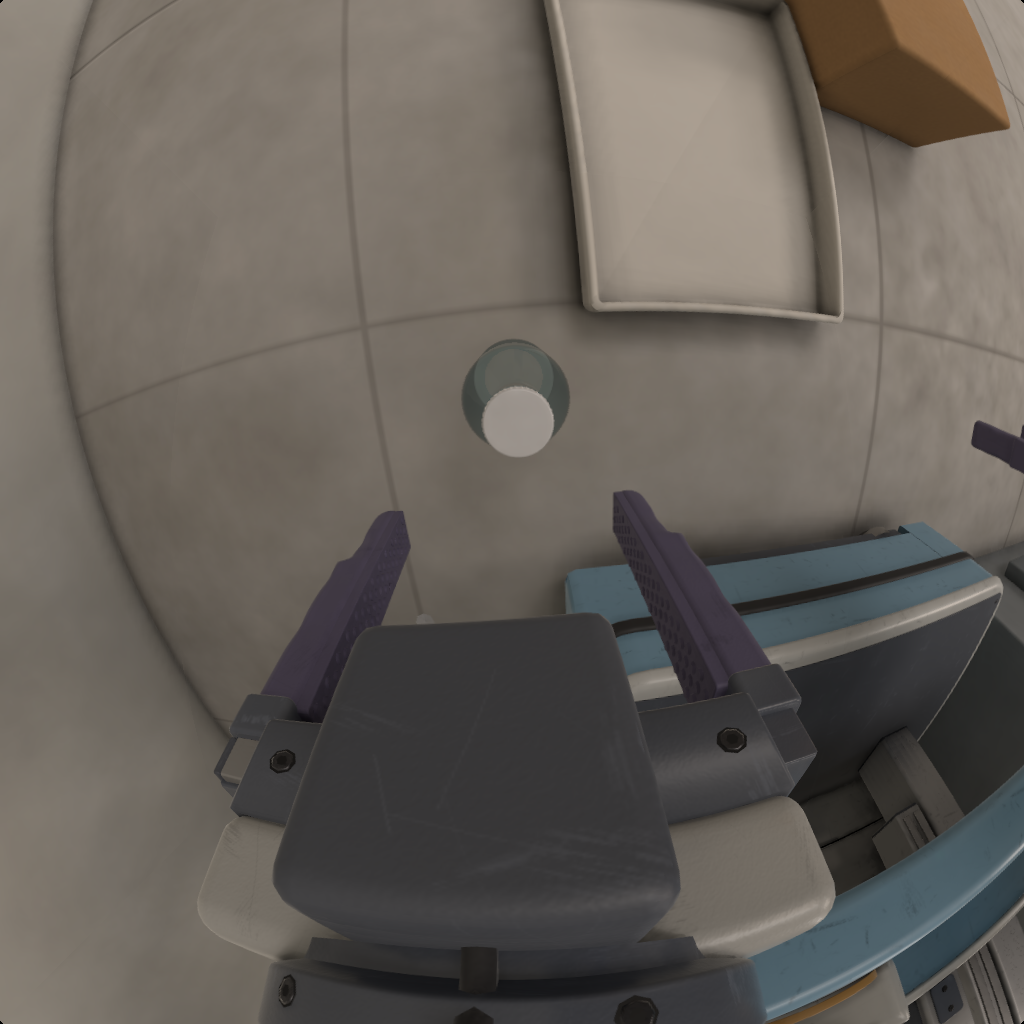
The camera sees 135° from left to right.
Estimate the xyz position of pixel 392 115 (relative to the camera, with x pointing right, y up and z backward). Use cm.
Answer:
(-11.6, 38.6, -28.7)

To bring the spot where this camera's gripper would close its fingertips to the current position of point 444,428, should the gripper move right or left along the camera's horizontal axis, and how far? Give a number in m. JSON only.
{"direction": "left", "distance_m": 0.066}

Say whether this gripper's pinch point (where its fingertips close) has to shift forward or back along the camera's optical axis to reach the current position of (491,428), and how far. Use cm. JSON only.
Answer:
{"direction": "forward", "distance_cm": 5.7}

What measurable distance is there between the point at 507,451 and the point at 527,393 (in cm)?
3.3

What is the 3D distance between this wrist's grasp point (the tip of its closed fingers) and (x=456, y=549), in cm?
32.5

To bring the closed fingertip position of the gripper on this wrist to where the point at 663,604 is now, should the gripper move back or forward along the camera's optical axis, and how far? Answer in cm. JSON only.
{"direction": "back", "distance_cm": 6.1}

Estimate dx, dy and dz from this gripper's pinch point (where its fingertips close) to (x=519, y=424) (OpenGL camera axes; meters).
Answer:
(0.005, 0.049, -0.056)

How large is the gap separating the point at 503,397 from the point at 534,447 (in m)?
0.032

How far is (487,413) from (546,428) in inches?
1.26

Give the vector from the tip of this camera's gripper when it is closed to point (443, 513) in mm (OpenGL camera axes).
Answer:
(-73, 2, -298)

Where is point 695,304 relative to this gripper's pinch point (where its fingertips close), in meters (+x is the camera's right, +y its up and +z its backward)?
(0.165, 0.188, -0.165)

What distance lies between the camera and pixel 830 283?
1.069ft

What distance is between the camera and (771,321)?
14.77 inches

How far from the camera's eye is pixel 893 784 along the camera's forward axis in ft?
1.028

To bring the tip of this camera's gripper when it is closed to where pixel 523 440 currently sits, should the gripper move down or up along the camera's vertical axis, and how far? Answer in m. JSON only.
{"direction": "up", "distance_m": 0.041}

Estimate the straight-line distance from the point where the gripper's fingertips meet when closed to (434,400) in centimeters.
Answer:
28.1

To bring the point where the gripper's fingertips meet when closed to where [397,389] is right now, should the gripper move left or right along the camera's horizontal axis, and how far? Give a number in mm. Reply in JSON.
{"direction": "left", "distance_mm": 112}

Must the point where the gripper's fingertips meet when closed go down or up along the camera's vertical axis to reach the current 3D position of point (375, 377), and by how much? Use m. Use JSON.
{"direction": "up", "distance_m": 0.137}

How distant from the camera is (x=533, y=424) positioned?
22.5cm

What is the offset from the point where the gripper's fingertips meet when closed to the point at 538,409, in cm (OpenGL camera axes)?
(1.5, 5.6, -5.3)
